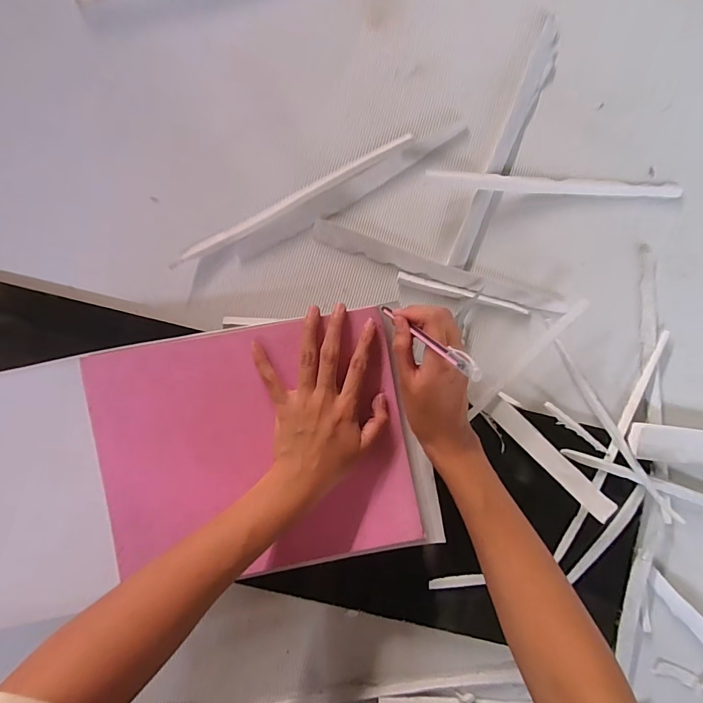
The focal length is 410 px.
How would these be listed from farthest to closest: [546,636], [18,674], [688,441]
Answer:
1. [688,441]
2. [546,636]
3. [18,674]

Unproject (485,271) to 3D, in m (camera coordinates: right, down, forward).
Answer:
(0.138, -0.083, 0.426)

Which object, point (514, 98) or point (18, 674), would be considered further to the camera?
point (514, 98)

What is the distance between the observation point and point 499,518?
0.32 metres

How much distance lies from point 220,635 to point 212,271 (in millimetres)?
370

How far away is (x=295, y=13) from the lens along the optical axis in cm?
42.8

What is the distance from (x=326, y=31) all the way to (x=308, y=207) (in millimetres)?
191

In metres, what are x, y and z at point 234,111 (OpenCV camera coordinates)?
(-0.124, -0.255, 0.439)

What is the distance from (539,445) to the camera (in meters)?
0.39

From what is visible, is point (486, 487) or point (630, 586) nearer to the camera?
point (486, 487)

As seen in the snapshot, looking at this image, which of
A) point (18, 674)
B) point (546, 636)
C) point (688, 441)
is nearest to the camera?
point (18, 674)

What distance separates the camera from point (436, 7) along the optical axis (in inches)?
16.71

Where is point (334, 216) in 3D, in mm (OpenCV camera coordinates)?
(-17, -137, 418)

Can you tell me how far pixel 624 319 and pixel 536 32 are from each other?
307 millimetres

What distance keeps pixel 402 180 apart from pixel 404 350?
0.651ft

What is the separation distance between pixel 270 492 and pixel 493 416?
220 mm

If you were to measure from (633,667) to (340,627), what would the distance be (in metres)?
0.29

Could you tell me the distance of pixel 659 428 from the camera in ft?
1.30

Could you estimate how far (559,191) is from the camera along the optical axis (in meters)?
0.42

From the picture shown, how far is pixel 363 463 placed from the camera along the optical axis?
384 mm

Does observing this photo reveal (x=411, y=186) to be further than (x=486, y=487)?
Yes

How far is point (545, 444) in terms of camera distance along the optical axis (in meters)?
0.39

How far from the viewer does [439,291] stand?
42.1 cm
